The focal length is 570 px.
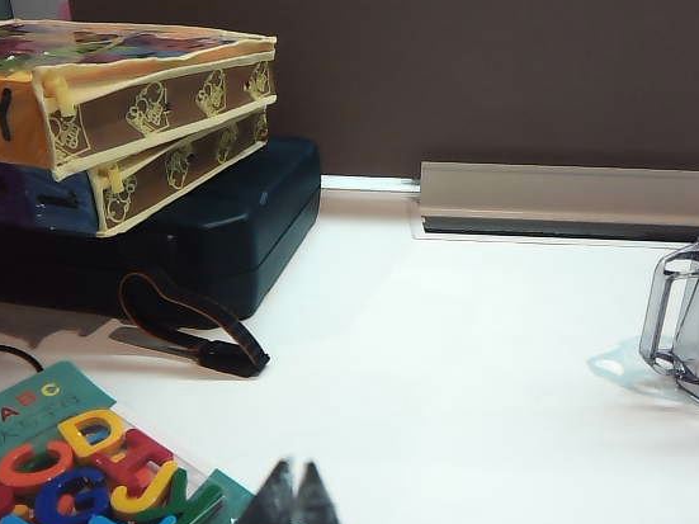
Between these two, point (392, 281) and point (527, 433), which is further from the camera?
point (392, 281)

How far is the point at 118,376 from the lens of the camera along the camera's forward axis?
0.390 meters

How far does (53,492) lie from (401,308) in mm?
291

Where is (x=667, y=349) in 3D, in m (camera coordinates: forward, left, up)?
(0.402, -0.221, -0.061)

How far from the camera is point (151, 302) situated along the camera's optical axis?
42.7cm

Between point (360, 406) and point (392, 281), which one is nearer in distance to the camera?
point (360, 406)

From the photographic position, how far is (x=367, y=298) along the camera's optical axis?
1.619 feet

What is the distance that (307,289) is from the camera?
0.504m

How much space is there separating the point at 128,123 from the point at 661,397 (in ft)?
1.294

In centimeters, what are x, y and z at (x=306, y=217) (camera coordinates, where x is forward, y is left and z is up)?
(58.1, 4.4, 4.5)

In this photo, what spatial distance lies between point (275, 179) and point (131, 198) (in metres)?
0.135

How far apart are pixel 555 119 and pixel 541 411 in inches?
17.15

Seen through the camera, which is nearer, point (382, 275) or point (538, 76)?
point (382, 275)

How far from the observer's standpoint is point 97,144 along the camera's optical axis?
35.4cm

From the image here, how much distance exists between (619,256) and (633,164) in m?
0.190

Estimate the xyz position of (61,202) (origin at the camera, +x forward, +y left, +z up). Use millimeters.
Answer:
(375, 186, 39)

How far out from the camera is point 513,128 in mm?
698

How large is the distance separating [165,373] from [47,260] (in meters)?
0.136

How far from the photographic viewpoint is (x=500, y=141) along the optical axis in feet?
2.318

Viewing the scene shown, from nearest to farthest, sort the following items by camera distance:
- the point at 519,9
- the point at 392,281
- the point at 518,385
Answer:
the point at 518,385 → the point at 392,281 → the point at 519,9

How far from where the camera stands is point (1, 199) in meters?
0.384

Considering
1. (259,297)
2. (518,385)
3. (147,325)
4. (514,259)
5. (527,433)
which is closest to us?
(527,433)

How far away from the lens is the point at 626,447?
34.4cm
